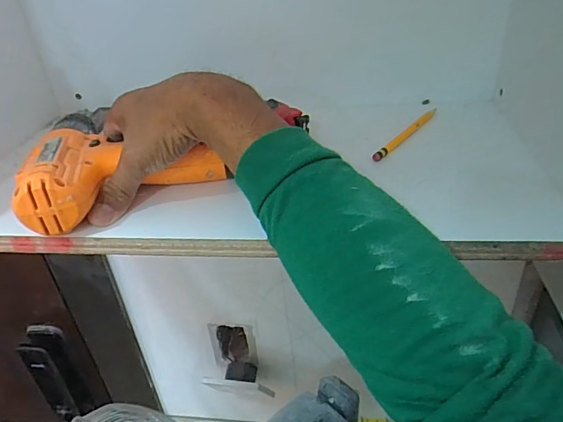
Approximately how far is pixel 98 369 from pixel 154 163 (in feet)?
2.457

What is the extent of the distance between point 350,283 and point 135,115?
0.708ft

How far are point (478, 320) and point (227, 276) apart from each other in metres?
0.567

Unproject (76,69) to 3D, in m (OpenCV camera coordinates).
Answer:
(-0.262, -0.181, 0.570)

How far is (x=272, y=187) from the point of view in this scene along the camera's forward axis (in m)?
0.286

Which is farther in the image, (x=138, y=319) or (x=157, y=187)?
(x=138, y=319)

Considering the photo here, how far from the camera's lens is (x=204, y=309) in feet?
2.682

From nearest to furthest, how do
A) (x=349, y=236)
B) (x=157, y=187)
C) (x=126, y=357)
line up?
(x=349, y=236) < (x=157, y=187) < (x=126, y=357)

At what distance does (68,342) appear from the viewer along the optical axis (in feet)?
2.971

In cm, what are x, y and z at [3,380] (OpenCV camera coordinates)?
(-65.0, 39.7, 104.0)

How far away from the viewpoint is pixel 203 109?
0.309 metres

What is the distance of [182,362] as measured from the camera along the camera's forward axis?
0.898m

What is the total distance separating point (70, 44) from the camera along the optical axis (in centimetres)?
56.1

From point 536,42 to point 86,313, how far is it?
0.829m

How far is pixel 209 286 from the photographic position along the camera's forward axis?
0.782 metres

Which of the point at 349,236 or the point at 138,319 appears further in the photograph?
the point at 138,319

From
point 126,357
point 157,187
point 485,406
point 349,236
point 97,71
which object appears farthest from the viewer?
point 126,357

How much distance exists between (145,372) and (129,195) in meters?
0.674

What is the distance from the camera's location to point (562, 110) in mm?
383

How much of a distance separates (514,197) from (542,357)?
0.816 feet

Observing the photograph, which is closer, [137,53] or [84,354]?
[137,53]

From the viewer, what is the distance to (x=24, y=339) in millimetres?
913

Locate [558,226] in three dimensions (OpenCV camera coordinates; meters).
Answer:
(0.224, 0.013, 0.359)
